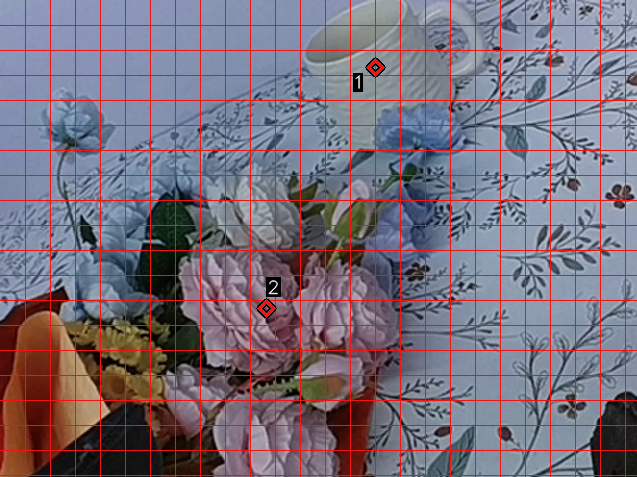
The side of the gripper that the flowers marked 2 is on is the left.
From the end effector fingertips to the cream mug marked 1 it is 29 centimeters.
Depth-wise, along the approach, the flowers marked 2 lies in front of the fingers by 14 centimeters.
